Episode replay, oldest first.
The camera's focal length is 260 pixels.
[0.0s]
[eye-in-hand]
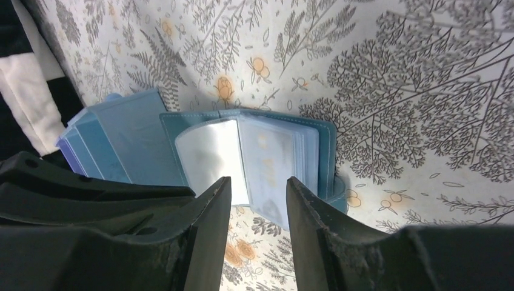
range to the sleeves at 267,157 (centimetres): 21
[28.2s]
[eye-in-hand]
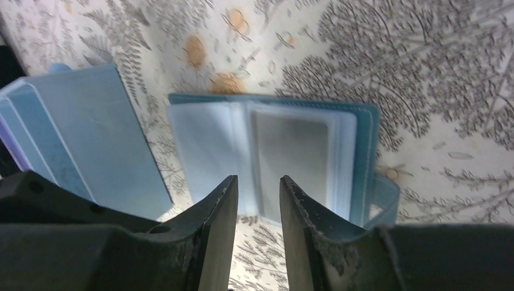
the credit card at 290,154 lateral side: right
